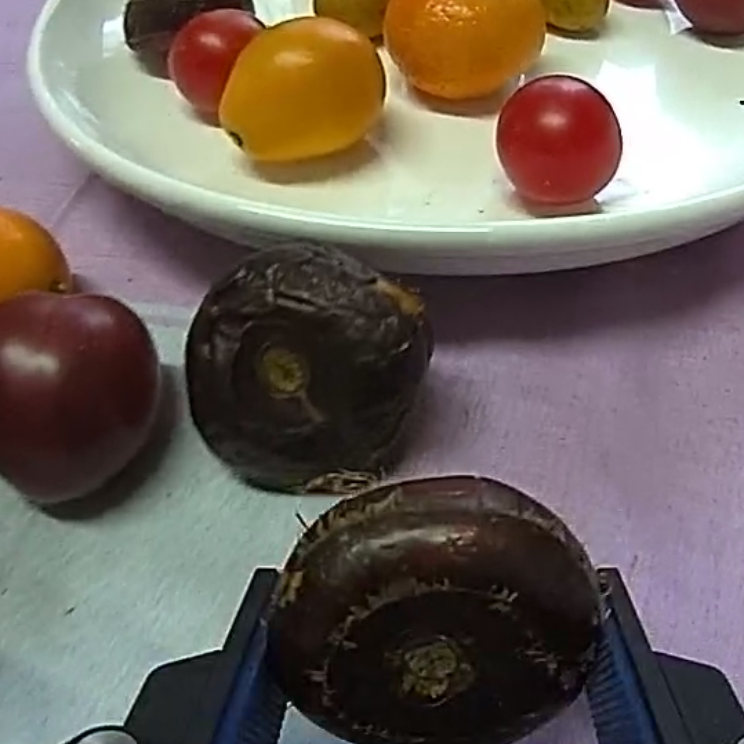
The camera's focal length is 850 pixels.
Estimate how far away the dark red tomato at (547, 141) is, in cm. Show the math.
True size ≈ 2.9 cm
Endpoints: (496, 141), (621, 141)
Size in pixels = 621 - 496 = 125 px
Depth = focal length * true size / size in pixels = 850 * 2.9 / 125 = 19.7 cm
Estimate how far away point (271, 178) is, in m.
0.211
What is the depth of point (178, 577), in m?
0.151
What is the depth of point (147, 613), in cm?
14.6
